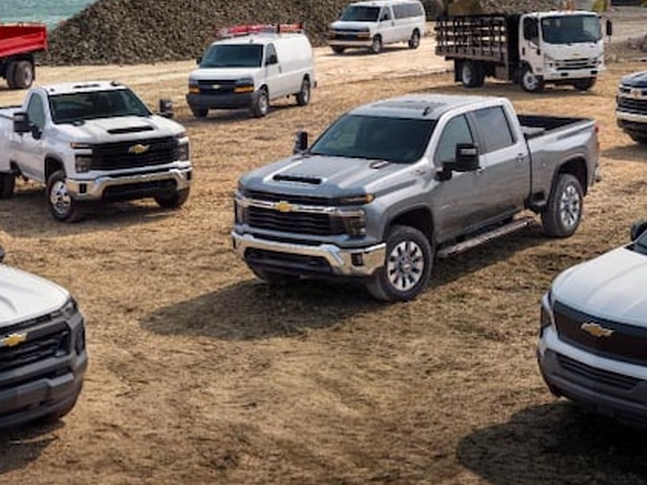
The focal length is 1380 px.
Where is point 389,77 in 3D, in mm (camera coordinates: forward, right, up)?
(41104, 1977, 4940)

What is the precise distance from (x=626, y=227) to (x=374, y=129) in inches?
171

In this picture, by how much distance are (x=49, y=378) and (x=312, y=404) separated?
8.33 ft

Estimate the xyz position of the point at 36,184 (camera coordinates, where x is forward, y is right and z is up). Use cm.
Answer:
(2379, -495, 100)

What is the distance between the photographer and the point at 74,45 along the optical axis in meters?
50.6

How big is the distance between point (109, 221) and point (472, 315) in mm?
7599

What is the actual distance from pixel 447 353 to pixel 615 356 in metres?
3.41

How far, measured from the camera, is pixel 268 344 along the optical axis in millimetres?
13988

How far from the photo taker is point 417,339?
45.9 feet

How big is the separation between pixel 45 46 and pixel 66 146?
2500 cm

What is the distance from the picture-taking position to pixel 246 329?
1456cm

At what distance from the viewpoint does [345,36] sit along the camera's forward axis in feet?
165

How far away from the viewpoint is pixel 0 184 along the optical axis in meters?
22.4

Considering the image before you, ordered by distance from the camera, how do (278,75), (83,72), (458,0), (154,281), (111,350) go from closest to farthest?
1. (111,350)
2. (154,281)
3. (278,75)
4. (83,72)
5. (458,0)

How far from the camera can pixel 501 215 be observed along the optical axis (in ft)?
55.2

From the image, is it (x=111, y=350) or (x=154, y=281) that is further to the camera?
(x=154, y=281)

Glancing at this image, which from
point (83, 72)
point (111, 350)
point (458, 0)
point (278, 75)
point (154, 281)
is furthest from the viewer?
point (458, 0)

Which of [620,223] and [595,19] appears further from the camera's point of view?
[595,19]

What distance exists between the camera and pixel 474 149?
1564cm

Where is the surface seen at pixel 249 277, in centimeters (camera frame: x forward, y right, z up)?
(1684, -90, -42)

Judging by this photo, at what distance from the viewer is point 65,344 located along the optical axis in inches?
428

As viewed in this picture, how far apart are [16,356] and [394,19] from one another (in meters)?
41.9

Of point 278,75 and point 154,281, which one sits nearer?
point 154,281
